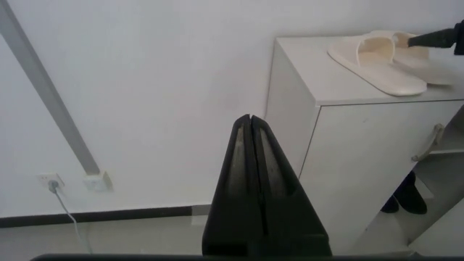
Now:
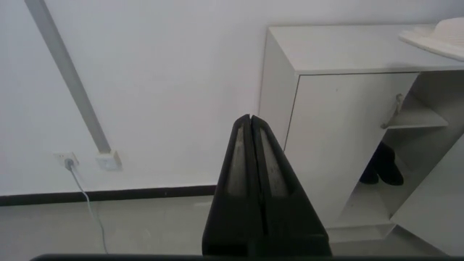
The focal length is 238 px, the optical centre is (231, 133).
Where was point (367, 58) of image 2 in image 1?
[400, 81]
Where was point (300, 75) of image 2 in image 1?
[321, 106]
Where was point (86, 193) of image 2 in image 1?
[72, 215]
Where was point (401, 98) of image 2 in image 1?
[441, 128]
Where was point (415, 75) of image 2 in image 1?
[460, 103]
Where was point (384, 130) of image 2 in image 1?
[415, 162]
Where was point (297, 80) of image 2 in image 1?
[318, 111]
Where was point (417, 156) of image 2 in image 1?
[442, 180]
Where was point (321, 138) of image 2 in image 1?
[340, 172]
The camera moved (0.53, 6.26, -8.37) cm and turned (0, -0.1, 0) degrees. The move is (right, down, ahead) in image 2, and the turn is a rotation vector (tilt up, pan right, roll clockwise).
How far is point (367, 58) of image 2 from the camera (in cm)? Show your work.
Match in image 1: (400, 81)
Lens distortion: small
Corrected for the turn = (400, 81) rotated by (0, 0.1, 0) degrees = (401, 81)
Shift in x = 401 - 367 = 34 px
Pixels from centre = 401 - 231 = 170 px
Depth = (focal length * move right - pixels from centre * move ahead) / shift = (238 * 0.53 - 170 * (-8.37)) / 34 = (126.14 - (-1422.9)) / 34 = 1549.04 / 34 = 45.6 cm
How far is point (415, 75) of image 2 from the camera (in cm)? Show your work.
Match in image 1: (460, 103)
Lens distortion: small
Corrected for the turn = (460, 103) rotated by (0, 0.1, 0) degrees = (461, 103)
Shift in x = 461 - 415 = 46 px
Pixels from centre = 461 - 231 = 230 px
Depth = (focal length * move right - pixels from centre * move ahead) / shift = (238 * 0.53 - 230 * (-8.37)) / 46 = (126.14 - (-1925.1)) / 46 = 2051.24 / 46 = 44.6 cm
